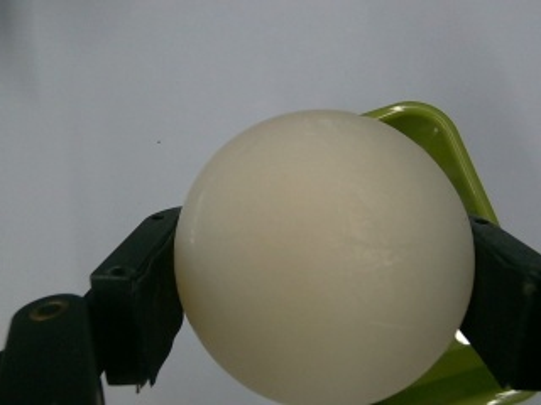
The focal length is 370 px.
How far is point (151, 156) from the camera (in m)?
0.214
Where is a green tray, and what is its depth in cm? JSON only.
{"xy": [457, 383], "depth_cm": 15.0}
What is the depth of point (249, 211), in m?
0.073
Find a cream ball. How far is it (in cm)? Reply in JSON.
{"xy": [325, 245], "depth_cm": 7.0}
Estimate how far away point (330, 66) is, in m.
0.215
